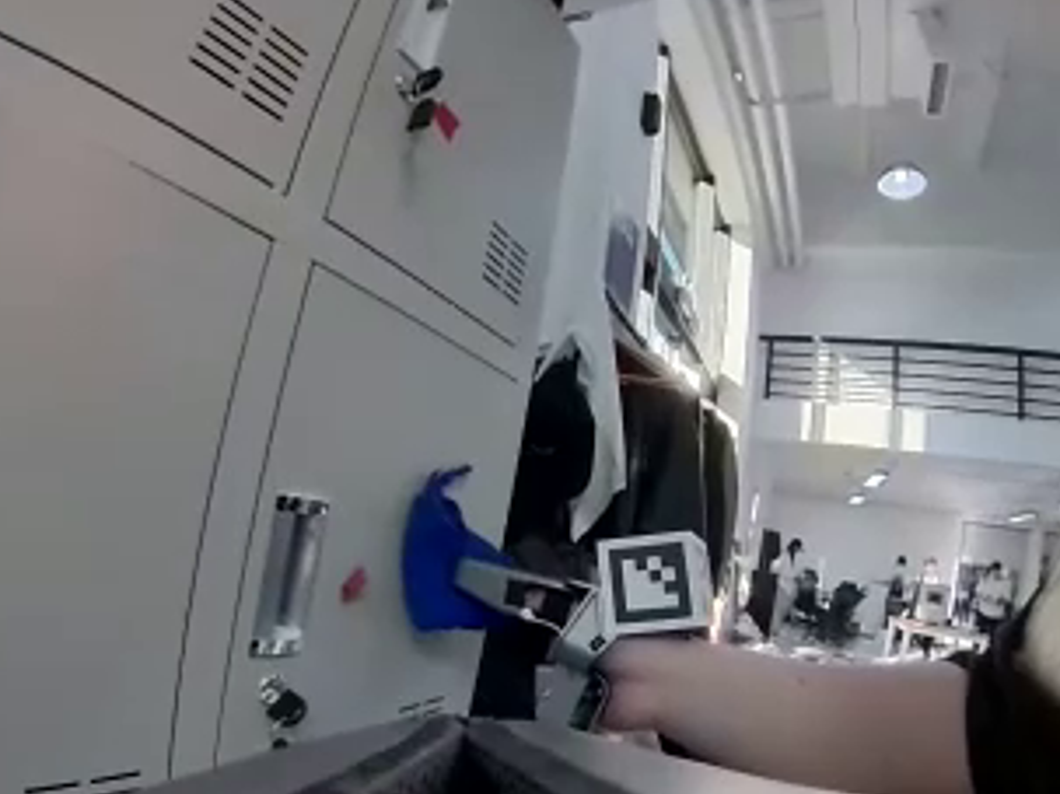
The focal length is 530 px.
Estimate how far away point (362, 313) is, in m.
0.357
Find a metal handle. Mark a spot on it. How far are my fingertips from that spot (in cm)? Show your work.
Where the fingertips would meet: pixel (493, 709), depth ≈ 11.0 cm
Metal handle: pixel (295, 536), depth ≈ 33.2 cm
Ahead = object depth − fingertip depth = 33.2 − 11.0 = 22.2 cm
Right of the fingertips ≈ -11.2 cm
Down from the fingertips ≈ -0.8 cm
Total distance = √(ahead² + right² + down²) = √(22.2² + (-11.2)² + (-0.8)²) = 24.9 cm
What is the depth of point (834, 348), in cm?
425.3
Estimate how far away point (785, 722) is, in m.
0.294
